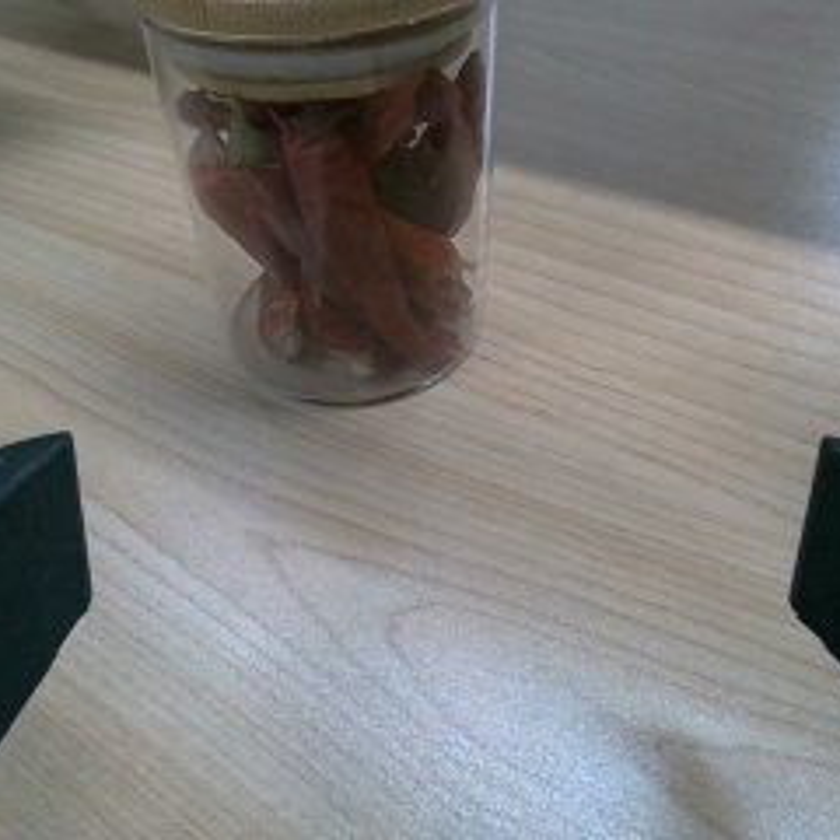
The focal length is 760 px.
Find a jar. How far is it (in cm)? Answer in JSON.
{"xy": [323, 96], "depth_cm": 12.9}
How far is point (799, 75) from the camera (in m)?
0.274
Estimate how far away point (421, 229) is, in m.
0.155
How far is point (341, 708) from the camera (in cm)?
13.3
